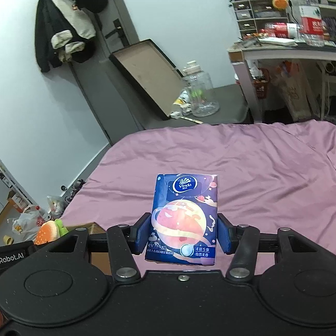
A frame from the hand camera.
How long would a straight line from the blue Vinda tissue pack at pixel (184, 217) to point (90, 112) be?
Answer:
Approximately 173.2 cm
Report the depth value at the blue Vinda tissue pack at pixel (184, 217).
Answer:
Approximately 12.0 cm
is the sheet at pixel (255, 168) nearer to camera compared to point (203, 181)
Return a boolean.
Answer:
False
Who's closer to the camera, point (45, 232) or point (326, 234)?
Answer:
Point (45, 232)
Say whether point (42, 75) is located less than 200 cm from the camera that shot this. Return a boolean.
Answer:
True
